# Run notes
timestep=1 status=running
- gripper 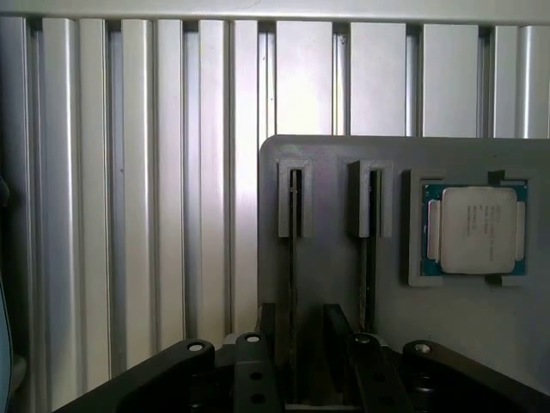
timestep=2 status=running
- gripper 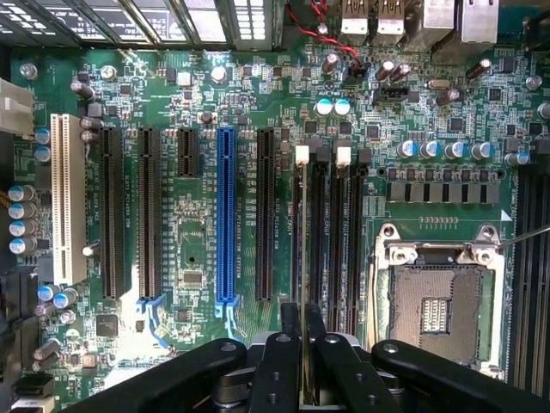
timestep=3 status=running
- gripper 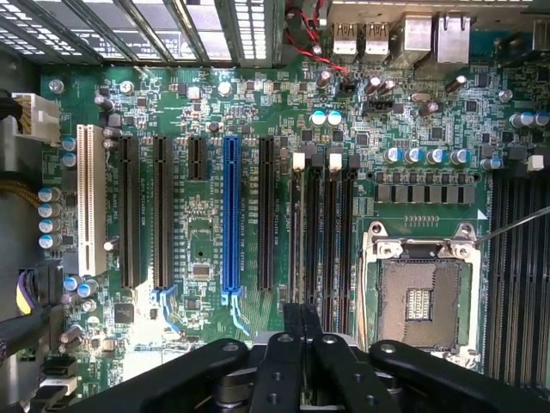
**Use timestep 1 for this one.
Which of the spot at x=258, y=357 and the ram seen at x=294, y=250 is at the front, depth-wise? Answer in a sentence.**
Between the spot at x=258, y=357 and the ram seen at x=294, y=250, the one more in the foreground is the spot at x=258, y=357.

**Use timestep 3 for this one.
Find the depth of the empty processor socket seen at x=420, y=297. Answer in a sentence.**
In camera coordinates, the empty processor socket seen at x=420, y=297 has a depth of 8.2 inches.

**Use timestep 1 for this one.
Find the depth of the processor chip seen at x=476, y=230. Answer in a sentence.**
From the lens, the processor chip seen at x=476, y=230 is about 6.4 inches away.

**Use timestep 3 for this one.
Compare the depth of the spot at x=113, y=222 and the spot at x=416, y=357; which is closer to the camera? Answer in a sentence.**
Of the spot at x=416, y=357 and the spot at x=113, y=222, the one nearer the lens is the spot at x=416, y=357.

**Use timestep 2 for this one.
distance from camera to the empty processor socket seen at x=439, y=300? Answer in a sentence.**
The empty processor socket seen at x=439, y=300 appears at a camera distance of 7.3 inches.

